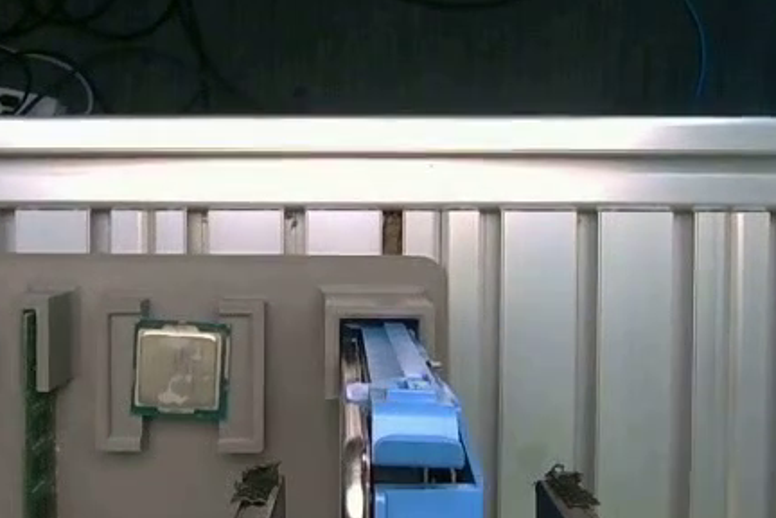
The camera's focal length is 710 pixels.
Teleop here, how wide is the processor chip at (x=180, y=371) so I can set the jaws?
A) 4 cm
B) 2 cm
-> A
How long would a straight line from the disk at (x=408, y=436) to the grey fixture tray at (x=196, y=283) be?
A) 16 cm
B) 54 cm
C) 30 cm
-> A
distance the memory stick at (x=33, y=446) and the processor chip at (x=180, y=371)
A) 12 cm
B) 6 cm
-> B
